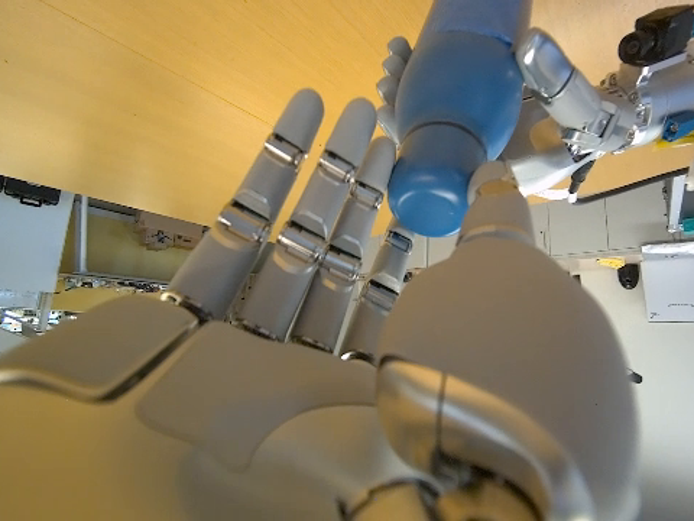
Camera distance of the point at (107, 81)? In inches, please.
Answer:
26.1 in
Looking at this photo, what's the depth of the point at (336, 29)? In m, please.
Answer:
0.523 m
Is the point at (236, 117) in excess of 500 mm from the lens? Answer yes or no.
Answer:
Yes
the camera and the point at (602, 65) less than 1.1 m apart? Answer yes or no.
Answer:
Yes
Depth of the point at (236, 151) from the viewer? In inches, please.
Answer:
35.6 in
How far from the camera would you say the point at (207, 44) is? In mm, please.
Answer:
562 mm
